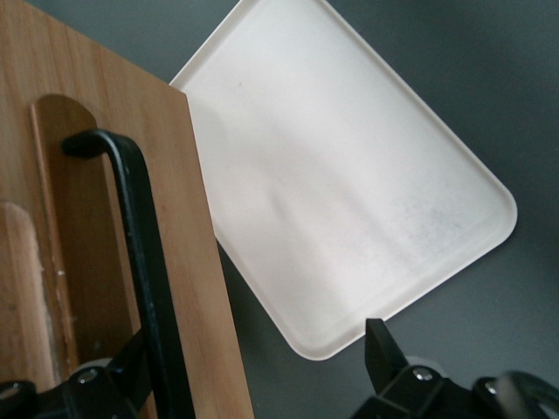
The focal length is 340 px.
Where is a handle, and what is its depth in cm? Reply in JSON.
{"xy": [143, 263], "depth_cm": 11.9}
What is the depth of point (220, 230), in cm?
42.1
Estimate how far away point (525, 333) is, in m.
0.308
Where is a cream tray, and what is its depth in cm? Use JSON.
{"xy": [349, 192], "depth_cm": 36.3}
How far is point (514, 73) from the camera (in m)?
0.305
